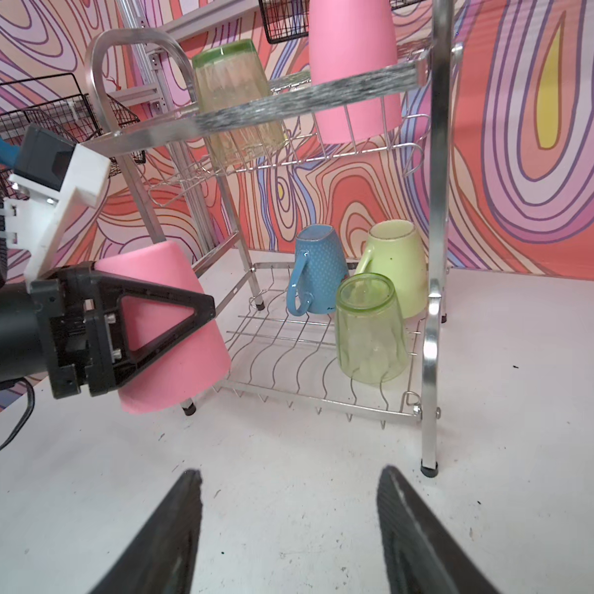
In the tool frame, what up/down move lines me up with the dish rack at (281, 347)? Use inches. 8.6 inches down.
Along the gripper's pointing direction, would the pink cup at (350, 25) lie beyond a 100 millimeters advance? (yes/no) Yes.
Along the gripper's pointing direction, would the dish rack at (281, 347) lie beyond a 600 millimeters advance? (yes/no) No.
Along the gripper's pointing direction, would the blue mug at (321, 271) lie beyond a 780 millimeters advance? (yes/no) No.
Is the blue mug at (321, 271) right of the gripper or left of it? Right.
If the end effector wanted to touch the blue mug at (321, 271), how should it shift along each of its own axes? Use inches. 2.2 inches right, 3.4 inches down, 14.0 inches forward.
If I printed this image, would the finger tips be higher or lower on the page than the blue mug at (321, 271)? Lower.
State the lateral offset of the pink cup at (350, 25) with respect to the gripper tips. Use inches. 2.0 inches right.
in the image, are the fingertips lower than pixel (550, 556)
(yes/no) No.
